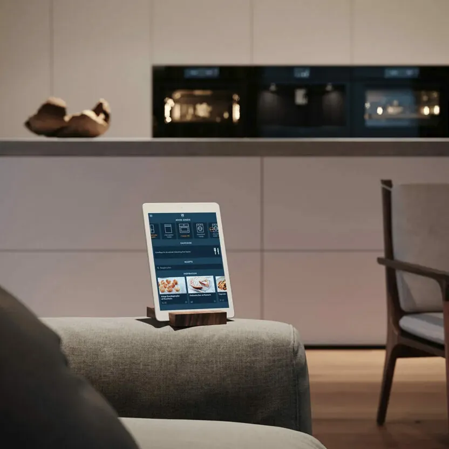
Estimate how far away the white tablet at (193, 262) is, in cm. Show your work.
Edges: (181, 202), (194, 313)
True span ≈ 21.6 cm
Span in pixels = √((194 - 181)² + (313 - 202)²) = 112 px
Focal length ≈ 700 px
Depth = focal length · true span / span in pixels = 700 · 21.6 / 112 = 135.0 cm
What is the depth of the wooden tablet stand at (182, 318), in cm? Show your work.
Edges: (146, 315), (227, 320)
True span ≈ 14.2 cm
Span in pixels = √((227 - 146)² + (320 - 315)²) = 81 px
Depth = focal length · true span / span in pixels = 700 · 14.2 / 81 = 122.7 cm
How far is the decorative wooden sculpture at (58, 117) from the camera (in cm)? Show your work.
Edges: (26, 120), (109, 123)
True span ≈ 37.8 cm
Span in pixels = √((109 - 26)² + (123 - 120)²) = 83 px
Depth = focal length · true span / span in pixels = 700 · 37.8 / 83 = 318.8 cm
